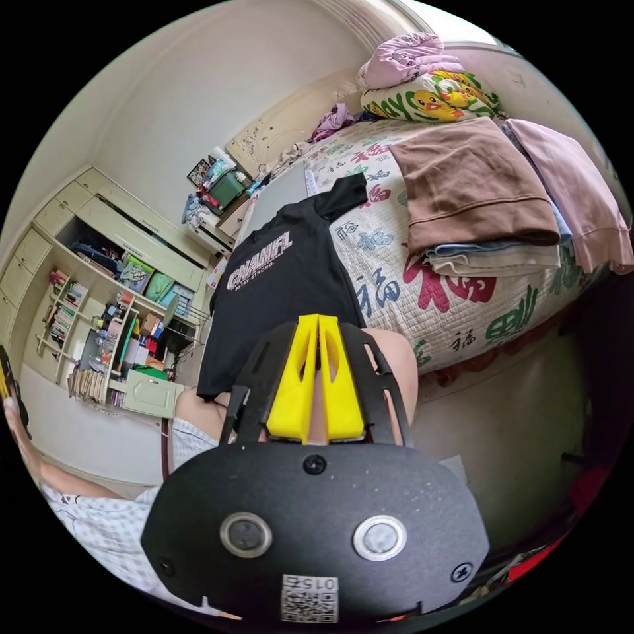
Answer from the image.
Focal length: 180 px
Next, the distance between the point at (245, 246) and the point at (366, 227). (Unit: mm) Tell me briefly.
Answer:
About 613 mm.
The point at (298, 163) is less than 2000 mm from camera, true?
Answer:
yes
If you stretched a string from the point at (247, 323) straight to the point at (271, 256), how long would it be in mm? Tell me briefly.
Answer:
Straight line: 262 mm.
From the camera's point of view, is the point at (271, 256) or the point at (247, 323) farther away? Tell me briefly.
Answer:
The point at (271, 256) lies farther out.
